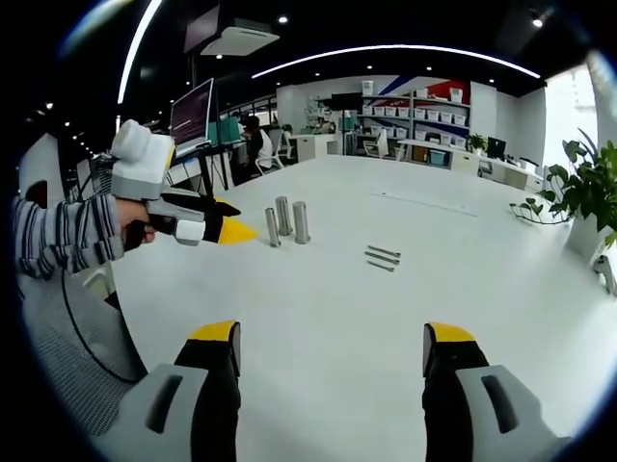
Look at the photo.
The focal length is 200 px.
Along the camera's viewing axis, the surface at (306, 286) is 9.5 inches out.
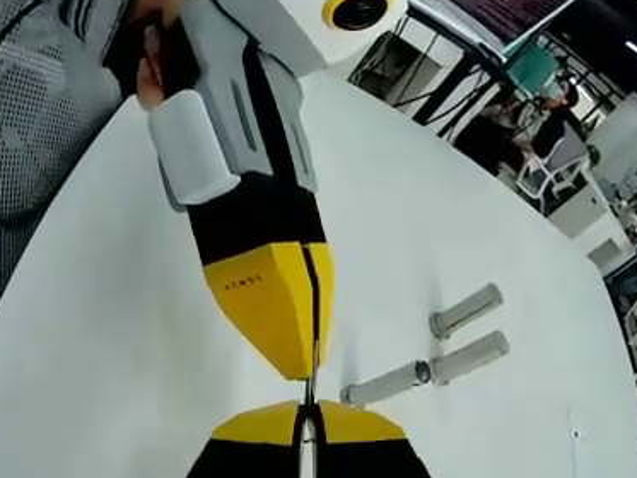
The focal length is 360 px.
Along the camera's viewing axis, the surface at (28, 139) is 6.5 inches out.
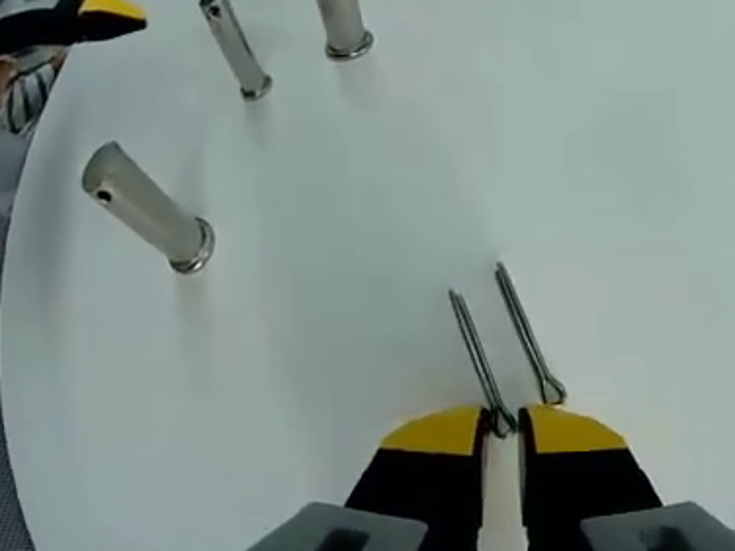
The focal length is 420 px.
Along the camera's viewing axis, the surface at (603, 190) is 5.5 inches out.
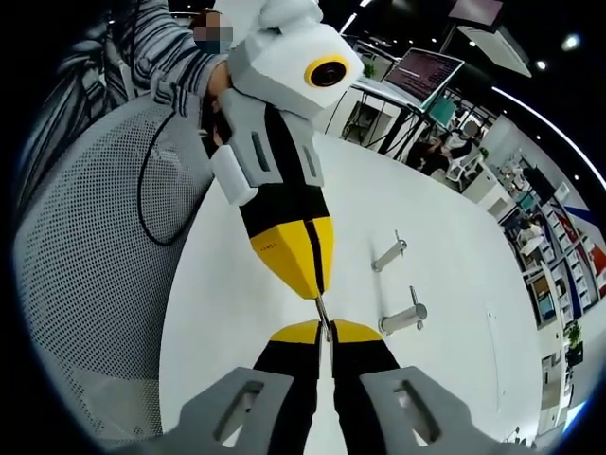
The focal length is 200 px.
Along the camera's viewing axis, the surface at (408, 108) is 18.2 inches out.
